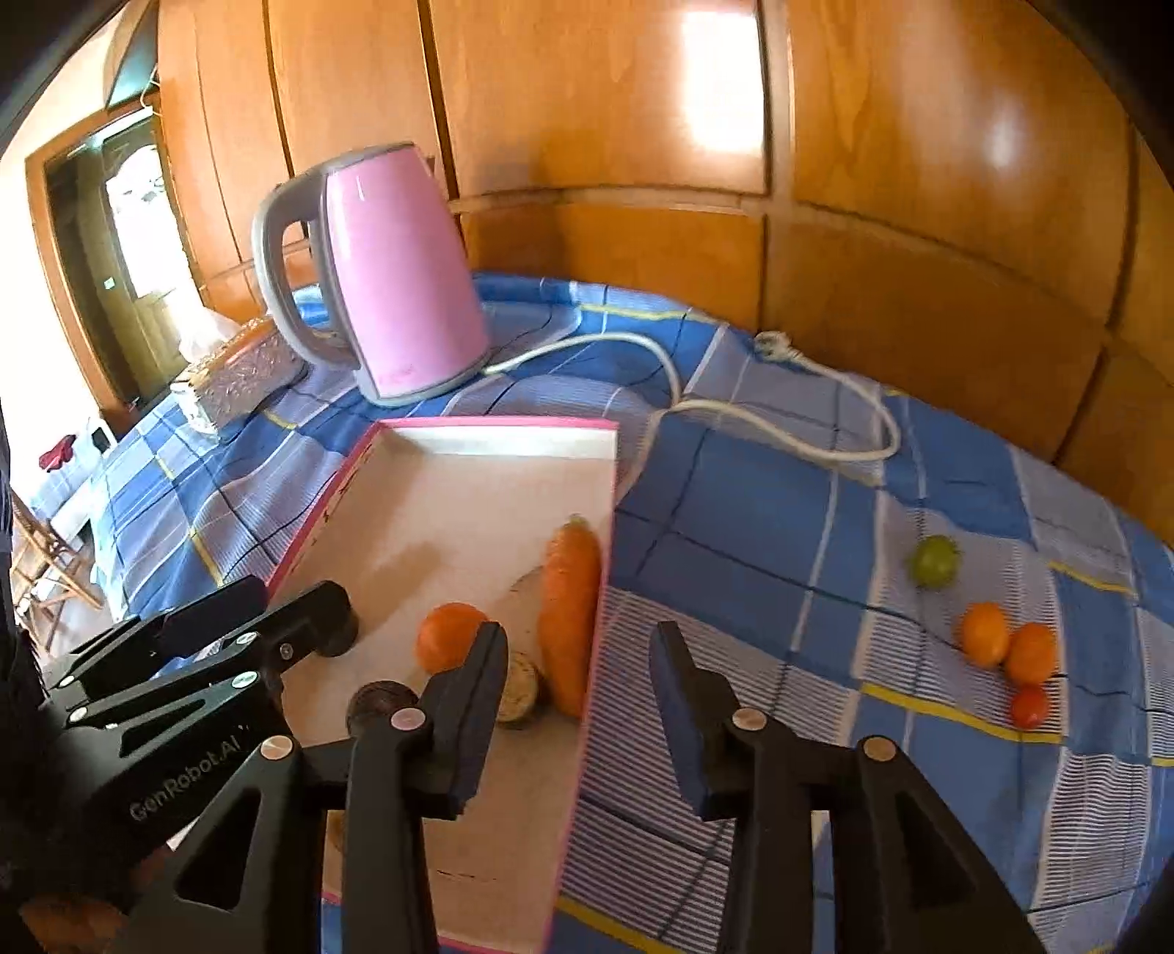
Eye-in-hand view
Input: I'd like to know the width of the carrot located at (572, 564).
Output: 2.5 centimetres.
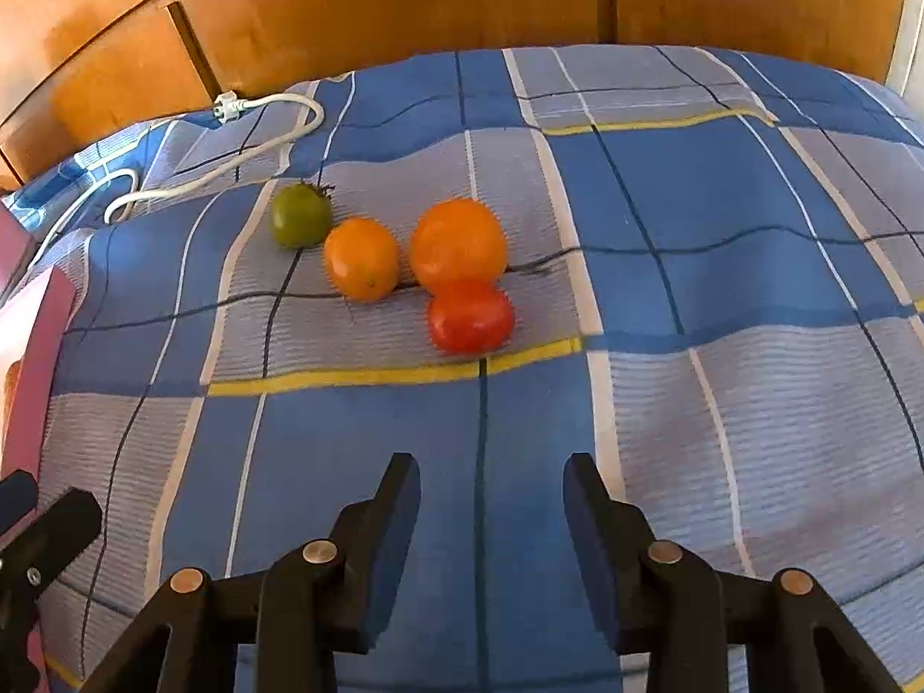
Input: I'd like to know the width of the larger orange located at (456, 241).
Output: 3.8 centimetres.
